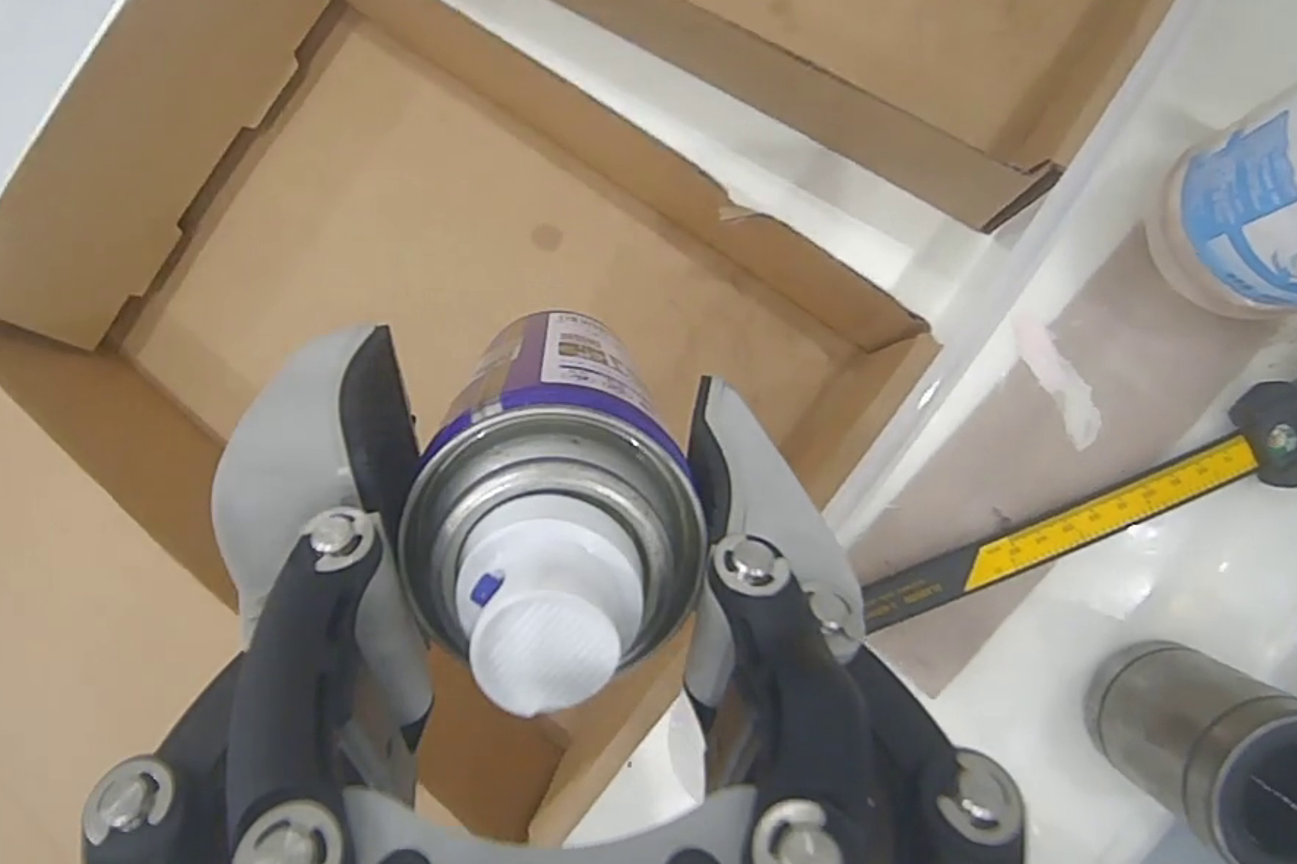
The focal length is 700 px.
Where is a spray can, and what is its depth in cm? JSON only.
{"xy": [553, 527], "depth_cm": 9.3}
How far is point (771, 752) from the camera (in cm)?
7.2
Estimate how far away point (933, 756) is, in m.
0.076
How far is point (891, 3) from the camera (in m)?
0.272
